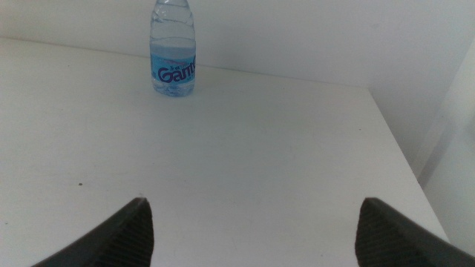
how far do my fingers have to go to hit the bottle at pixel (x=172, y=27), each way
Answer in millimetres. Answer: left: 97 mm, up: 47 mm, forward: 382 mm
